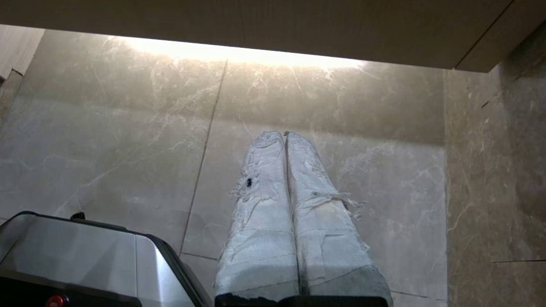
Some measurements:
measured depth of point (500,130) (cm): 59.2
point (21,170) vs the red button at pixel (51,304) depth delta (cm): 34.3
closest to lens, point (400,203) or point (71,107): point (400,203)
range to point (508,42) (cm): 55.0
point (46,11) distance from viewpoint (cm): 63.1
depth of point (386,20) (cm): 53.9
